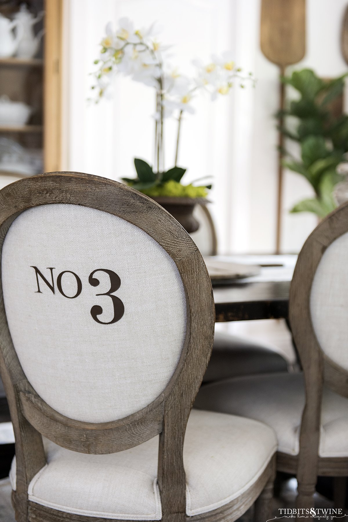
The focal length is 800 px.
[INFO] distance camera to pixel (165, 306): 1.8 m
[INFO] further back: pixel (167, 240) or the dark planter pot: the dark planter pot
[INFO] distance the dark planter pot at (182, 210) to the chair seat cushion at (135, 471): 1.0 m
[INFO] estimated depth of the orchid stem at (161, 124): 2.6 m
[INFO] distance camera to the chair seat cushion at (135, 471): 1.9 m
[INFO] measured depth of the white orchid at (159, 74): 2.6 m
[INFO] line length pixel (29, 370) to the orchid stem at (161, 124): 1.0 m
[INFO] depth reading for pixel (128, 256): 1.8 m
